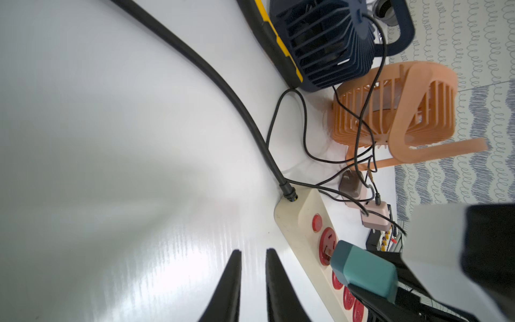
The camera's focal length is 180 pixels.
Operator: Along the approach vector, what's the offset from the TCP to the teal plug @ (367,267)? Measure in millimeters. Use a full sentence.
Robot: The forward distance from the fingertips along the gripper's pointing direction to the teal plug @ (367,267) is 32 mm.
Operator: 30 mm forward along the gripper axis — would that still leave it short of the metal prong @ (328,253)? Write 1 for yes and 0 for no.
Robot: 1
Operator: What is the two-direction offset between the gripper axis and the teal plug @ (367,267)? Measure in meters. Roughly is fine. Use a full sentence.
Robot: Move the gripper 0.09 m to the right and 0.06 m down.
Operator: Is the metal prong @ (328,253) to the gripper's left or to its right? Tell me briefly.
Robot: Measured against the claw, the metal prong @ (328,253) lies right.
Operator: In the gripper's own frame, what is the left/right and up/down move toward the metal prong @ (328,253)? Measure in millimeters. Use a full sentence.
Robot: The gripper should go 76 mm to the right and 79 mm down.
